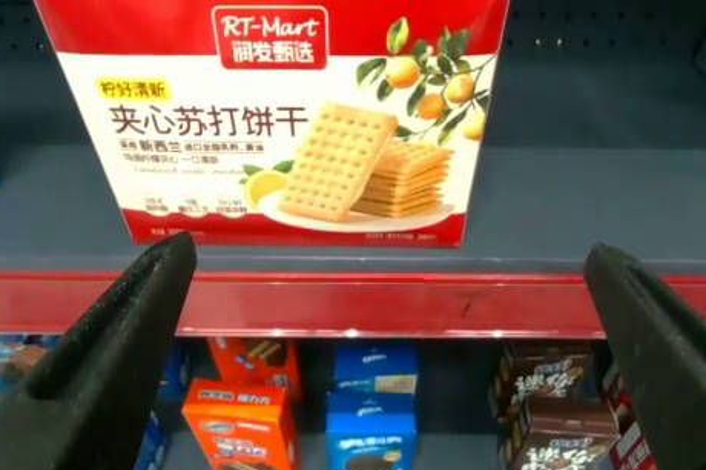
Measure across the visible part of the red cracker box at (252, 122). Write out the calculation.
Real size ≈ 22.5 cm
Opposite edges: (86, 122), (484, 122)
Apparent size = 484 − 86 = 398 px
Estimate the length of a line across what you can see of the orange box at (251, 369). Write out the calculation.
Real size ≈ 10.2 cm
Opposite edges: (218, 369), (296, 369)
Apparent size = 296 − 218 = 78 px
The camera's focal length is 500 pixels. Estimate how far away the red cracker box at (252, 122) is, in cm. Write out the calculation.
Depth = focal length × real size / apparent size = 500 × 22.5 / 398 = 28.3 cm
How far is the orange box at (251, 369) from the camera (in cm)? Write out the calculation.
Depth = focal length × real size / apparent size = 500 × 10.2 / 78 = 65.4 cm
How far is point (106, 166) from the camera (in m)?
0.308
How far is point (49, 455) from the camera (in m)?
0.071
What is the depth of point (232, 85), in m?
0.263
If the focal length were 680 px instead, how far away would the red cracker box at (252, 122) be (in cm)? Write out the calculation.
Depth = focal length × real size / apparent size = 680 × 22.5 / 398 = 38.4 cm
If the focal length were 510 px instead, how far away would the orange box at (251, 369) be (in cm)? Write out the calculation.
Depth = focal length × real size / apparent size = 510 × 10.2 / 78 = 66.7 cm
